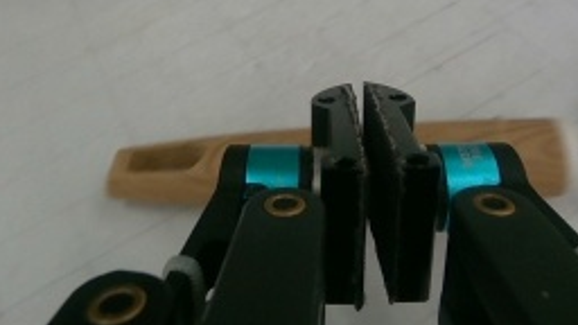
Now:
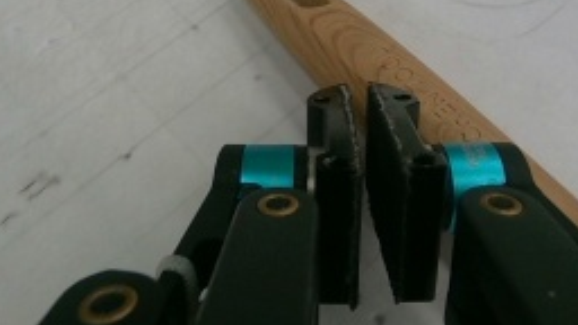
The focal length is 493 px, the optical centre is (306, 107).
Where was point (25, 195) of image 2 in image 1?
hidden
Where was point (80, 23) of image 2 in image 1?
[338, 52]
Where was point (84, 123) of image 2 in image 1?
hidden
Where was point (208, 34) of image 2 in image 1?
[450, 75]
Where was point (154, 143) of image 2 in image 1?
hidden
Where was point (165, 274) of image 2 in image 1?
on the gripper
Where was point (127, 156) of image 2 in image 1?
hidden
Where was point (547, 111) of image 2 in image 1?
out of view
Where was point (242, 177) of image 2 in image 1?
on the gripper
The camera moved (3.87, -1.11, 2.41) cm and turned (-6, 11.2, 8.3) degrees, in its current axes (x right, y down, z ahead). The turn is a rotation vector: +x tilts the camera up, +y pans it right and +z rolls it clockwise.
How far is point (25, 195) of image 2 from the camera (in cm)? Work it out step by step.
In image 1: hidden, so can't triangulate
Estimated depth ≈ 11.4 cm
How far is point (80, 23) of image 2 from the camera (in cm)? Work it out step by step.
In image 1: (338, 52)
Lens distortion: small
Without the rotation = (338, 52) rotated by (6, -11.2, -8.3) degrees = (229, 1)
Parallax in x = 229 − 80 = 149 px
Pixels from centre = 229 − 306 = -77 px
Depth = (focal length × move right − pixels from centre × move ahead) ÷ parallax = (493 × 3.87 − (-77) × 2.41) ÷ 149 = (1907.91 − (-185.57)) ÷ 149 = 2093.48 ÷ 149 = 14.1 cm
